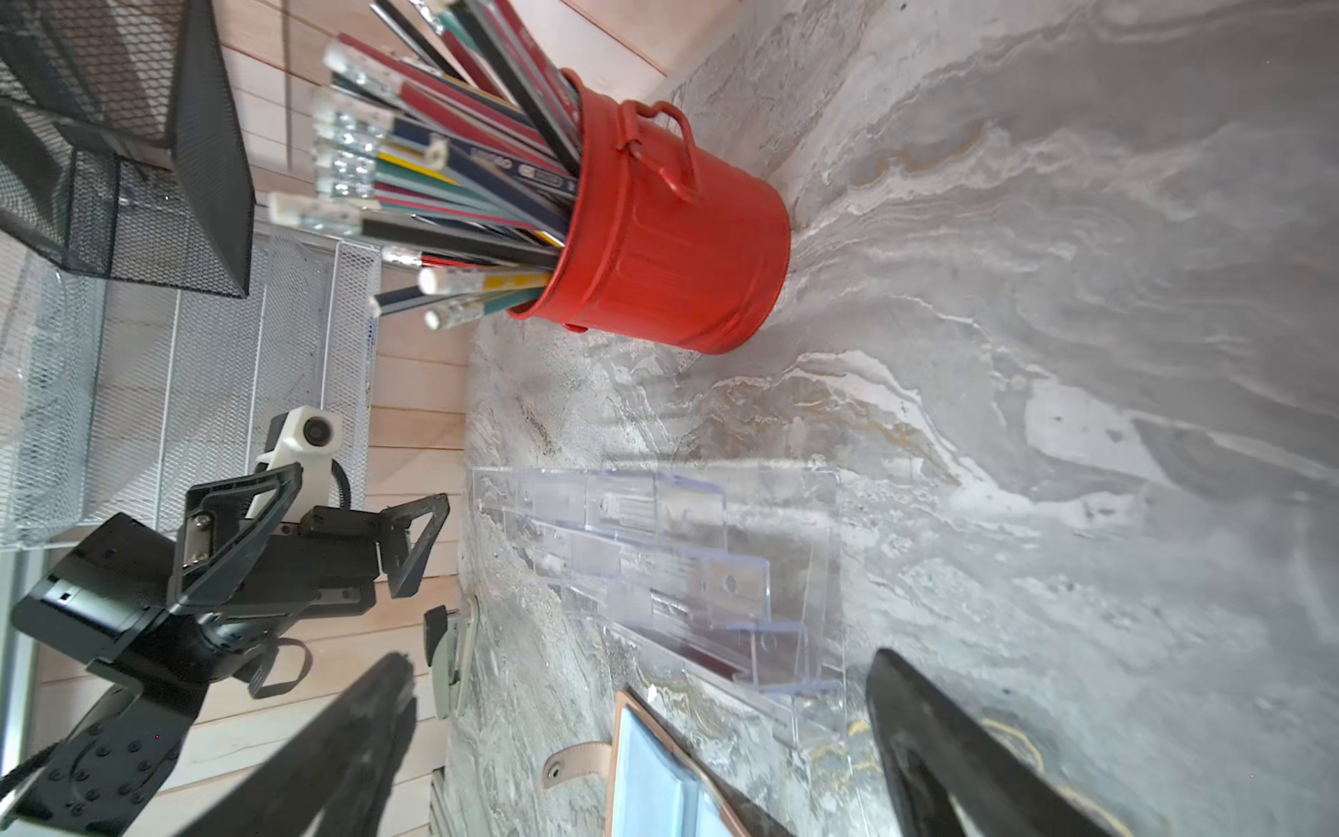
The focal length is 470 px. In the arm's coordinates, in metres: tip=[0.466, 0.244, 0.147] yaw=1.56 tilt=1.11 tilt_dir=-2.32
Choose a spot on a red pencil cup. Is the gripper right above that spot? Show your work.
Red pencil cup: at (676, 254)
Where the gripper would land: (935, 599)
Gap right in the image ≈ -0.055 m
Gap up in the image ≈ 0.127 m
Image right, in the arm's axes = (cos(yaw), sin(yaw)) = (cos(1.56), sin(1.56)) = (0.011, 1.000)
Image up, in the arm's axes = (-sin(yaw), cos(yaw)) = (-1.000, 0.011)
Move = gap right · image right + gap up · image up = -0.055 · (0.011, 1.000) + 0.127 · (-1.000, 0.011) = (-0.128, -0.054) m
New position = tip + move = (0.466, 0.244) + (-0.128, -0.054) = (0.338, 0.190) m
Distance to move = √((-0.128)² + (-0.054)²) = 0.139 m
Lined up (within 0.02 m)? 0.139 ≥ 0.02, so no
